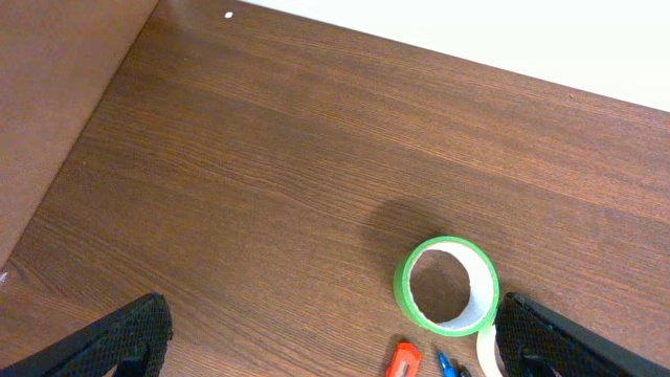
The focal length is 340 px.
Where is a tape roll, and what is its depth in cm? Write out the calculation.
Position in the image: (477, 314)
Endpoints: (446, 237), (446, 335)
Size in the image = 335 - 237 = 98 px
True size ≈ 8.9 cm
Depth = focal length · true size / size in the image = 340 · 8.9 / 98 = 30.9 cm
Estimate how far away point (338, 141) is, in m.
0.41
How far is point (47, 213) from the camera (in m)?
0.39
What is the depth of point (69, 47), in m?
0.38
